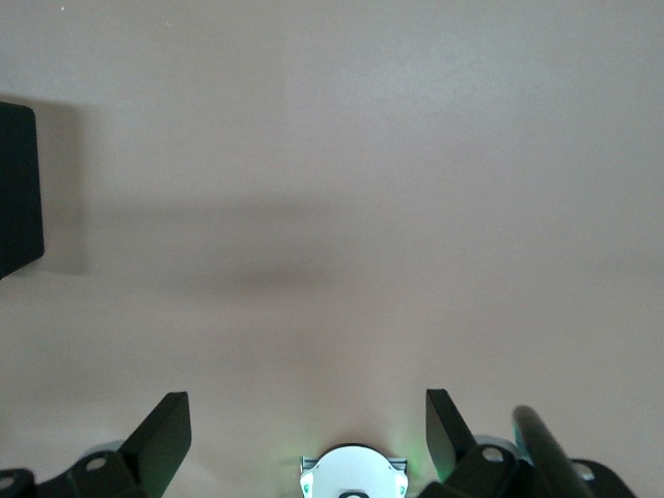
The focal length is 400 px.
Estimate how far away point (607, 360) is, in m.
0.637
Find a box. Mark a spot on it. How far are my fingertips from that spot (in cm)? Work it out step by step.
Where the fingertips would meet: pixel (308, 396), depth ≈ 16.4 cm
Box: pixel (19, 187), depth ≈ 54.3 cm
Forward = object depth − fingertip depth = 54.3 − 16.4 = 37.9 cm
Right of the fingertips ≈ -42.0 cm
Down from the fingertips ≈ -14.6 cm
Total distance = √(forward² + right² + down²) = √(37.9² + (-42.0)² + (-14.6)²) = 58.4 cm
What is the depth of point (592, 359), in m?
0.638
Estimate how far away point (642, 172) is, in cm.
55.5
